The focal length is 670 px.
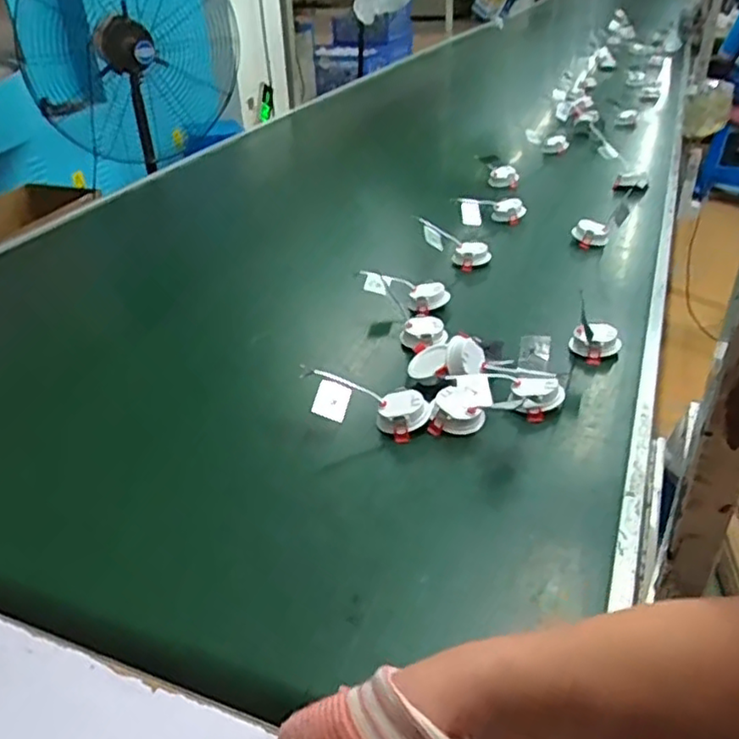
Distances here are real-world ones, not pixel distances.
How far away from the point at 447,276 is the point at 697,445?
910 millimetres

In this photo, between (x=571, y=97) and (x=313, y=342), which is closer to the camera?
(x=313, y=342)

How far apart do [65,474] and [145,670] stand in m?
0.439

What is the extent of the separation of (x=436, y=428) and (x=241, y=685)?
392mm

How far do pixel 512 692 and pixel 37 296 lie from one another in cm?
112.2

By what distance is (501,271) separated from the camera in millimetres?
1290

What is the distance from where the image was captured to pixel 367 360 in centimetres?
101.2

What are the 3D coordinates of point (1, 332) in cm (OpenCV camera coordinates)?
(-61.2, -6.1, 110.6)

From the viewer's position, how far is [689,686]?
0.336 m

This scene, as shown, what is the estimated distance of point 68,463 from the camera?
3.112 feet

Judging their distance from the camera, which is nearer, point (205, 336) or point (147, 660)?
point (147, 660)

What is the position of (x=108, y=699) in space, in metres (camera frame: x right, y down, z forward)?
(-0.222, 0.281, 0.567)

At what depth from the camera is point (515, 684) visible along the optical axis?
1.126 feet

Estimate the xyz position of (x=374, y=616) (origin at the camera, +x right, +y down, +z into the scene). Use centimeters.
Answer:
(0.4, 22.5, 60.6)

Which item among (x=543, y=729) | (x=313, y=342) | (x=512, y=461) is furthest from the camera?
(x=313, y=342)

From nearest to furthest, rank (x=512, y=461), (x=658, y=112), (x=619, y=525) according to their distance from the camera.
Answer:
(x=619, y=525) < (x=512, y=461) < (x=658, y=112)

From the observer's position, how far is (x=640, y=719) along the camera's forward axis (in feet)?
1.117

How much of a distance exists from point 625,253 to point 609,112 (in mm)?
1194

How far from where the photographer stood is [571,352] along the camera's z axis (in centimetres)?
100.2

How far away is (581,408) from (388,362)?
292 mm

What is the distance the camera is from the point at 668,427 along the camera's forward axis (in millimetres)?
2128

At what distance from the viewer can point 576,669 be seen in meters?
0.342

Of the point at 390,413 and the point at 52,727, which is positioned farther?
the point at 390,413
